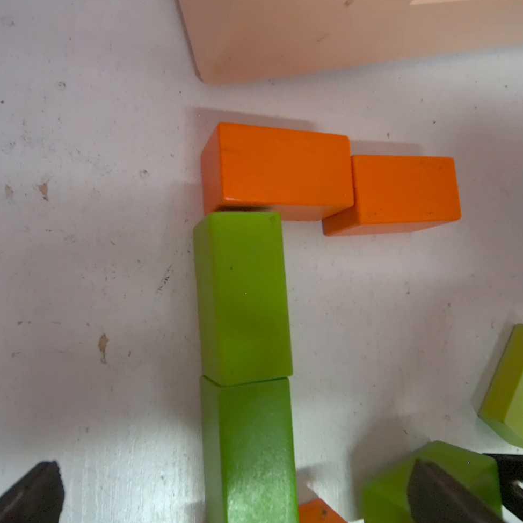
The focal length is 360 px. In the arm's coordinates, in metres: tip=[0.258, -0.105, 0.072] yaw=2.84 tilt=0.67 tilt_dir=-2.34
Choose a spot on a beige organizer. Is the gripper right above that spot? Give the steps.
Beige organizer: at (278, 19)
Going straight down, the gripper lands at: (184, 426)
Offset right in the picture: about 0.022 m
Offset up in the picture: about 0.140 m
Picture right, in the arm's axes = (cos(yaw), sin(yaw)) = (cos(2.84), sin(2.84)) = (-0.955, 0.297)
Picture up, in the arm's axes = (-sin(yaw), cos(yaw)) = (-0.297, -0.955)
Move = offset right * picture right + offset up * picture up = 0.022 * (-0.955, 0.297) + 0.140 * (-0.297, -0.955) = (-0.063, -0.127) m
New position = tip + move = (0.258, -0.105) + (-0.063, -0.127) = (0.195, -0.232) m
Distance to move = sqrt((-0.063)^2 + (-0.127)^2) = 0.142 m
Lined up (within 0.02 m)? 0.142 >= 0.02, so no
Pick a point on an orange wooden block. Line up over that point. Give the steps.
Orange wooden block: at (407, 189)
Going straight down, the gripper lands at: (184, 426)
Offset right in the picture: about 0.091 m
Offset up in the picture: about 0.093 m
Picture right, in the arm's axes = (cos(yaw), sin(yaw)) = (cos(2.84), sin(2.84)) = (-0.955, 0.297)
Picture up, in the arm's axes = (-sin(yaw), cos(yaw)) = (-0.297, -0.955)
Move = offset right * picture right + offset up * picture up = 0.091 * (-0.955, 0.297) + 0.093 * (-0.297, -0.955) = (-0.115, -0.062) m
New position = tip + move = (0.258, -0.105) + (-0.115, -0.062) = (0.143, -0.167) m
Distance to move = sqrt((-0.115)^2 + (-0.062)^2) = 0.131 m
Already lined up (within 0.02 m)? 0.131 >= 0.02, so no
